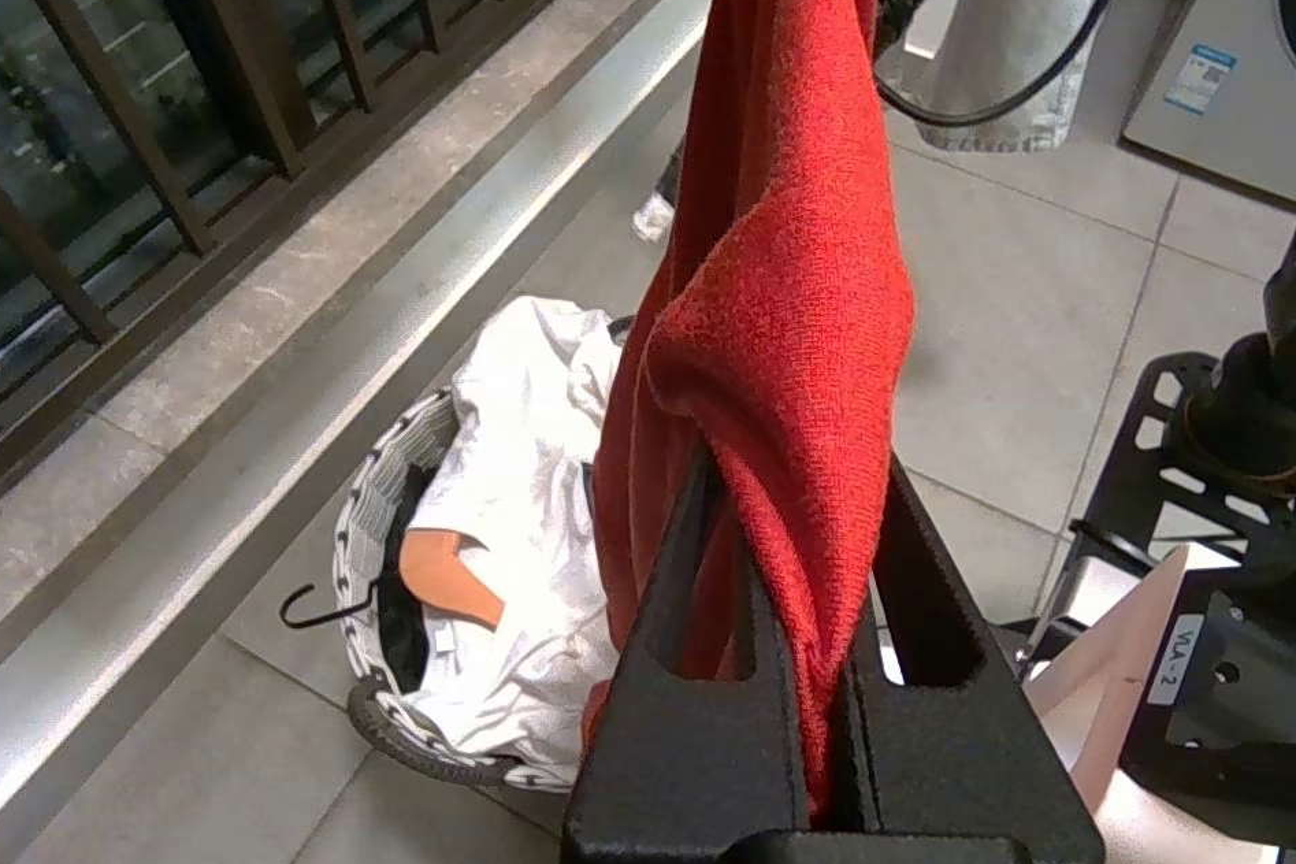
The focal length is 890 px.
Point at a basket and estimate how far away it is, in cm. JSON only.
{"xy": [375, 496], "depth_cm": 78.3}
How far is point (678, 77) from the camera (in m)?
1.547
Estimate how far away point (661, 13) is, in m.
1.405
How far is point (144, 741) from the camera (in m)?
0.970
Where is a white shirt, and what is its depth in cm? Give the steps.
Pixel: (512, 496)
Opposite edges: (510, 754), (517, 299)
Size in pixels = √((517 − 510)² + (754 − 299)²) = 455 px
True size ≈ 40.4 cm
Distance = focal length × true size / size in pixels = 890 × 40.4 / 455 = 79.0 cm
